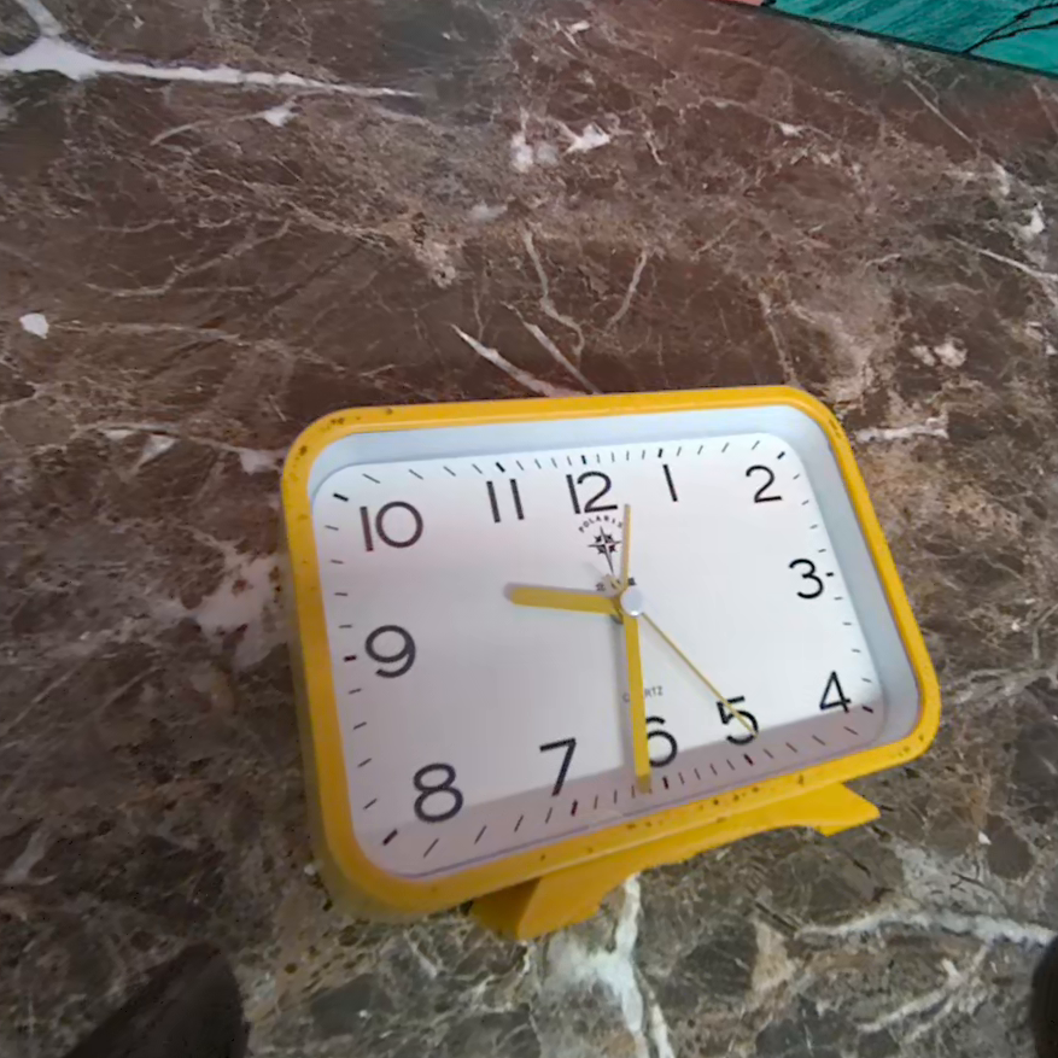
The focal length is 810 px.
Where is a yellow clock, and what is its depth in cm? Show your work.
Position in the image: (608, 635)
Edge pixels: (594, 399), (634, 870)
Span in pixels = √((634 - 594)² + (870 - 399)²) = 473 px
Actual span ≈ 10.2 cm
Distance = focal length × actual span / span in pixels = 810 × 10.2 / 473 = 17.5 cm
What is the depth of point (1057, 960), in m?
0.092
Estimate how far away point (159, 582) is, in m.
0.188
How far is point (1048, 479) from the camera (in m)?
0.313
